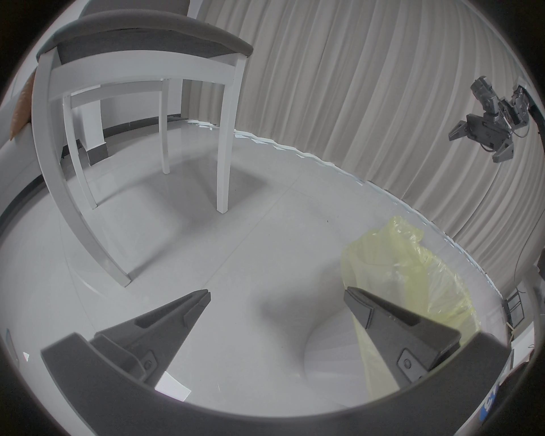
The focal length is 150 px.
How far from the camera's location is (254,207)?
1.698 ft

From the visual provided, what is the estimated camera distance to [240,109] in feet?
3.913

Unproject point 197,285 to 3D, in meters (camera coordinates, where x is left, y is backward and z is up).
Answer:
(0.162, -0.277, -0.142)

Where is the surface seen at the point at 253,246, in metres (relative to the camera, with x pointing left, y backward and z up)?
(0.054, -0.392, -0.075)

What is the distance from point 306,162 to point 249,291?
3.342 ft

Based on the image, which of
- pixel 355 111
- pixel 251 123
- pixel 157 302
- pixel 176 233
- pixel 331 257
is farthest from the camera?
pixel 251 123

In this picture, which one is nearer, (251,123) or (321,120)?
(321,120)

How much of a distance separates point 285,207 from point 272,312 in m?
0.375

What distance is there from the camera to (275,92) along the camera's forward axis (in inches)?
40.28

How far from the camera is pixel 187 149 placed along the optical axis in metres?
0.794

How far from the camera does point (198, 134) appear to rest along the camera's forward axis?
3.585ft

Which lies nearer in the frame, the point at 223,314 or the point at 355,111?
the point at 223,314

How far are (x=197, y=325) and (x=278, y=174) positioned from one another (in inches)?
28.80

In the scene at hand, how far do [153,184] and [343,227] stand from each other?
78.5cm

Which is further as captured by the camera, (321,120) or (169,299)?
(321,120)

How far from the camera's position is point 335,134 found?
1.020 m

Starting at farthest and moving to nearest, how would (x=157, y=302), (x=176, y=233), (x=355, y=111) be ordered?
(x=355, y=111) > (x=176, y=233) > (x=157, y=302)

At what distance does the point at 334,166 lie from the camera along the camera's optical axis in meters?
1.181

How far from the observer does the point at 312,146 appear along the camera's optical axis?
3.876ft

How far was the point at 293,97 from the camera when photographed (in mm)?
986

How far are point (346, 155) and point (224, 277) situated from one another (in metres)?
1.220

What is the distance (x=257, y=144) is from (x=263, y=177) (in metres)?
0.613

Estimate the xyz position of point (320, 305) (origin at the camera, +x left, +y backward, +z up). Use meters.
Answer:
(-0.112, -0.308, -0.205)
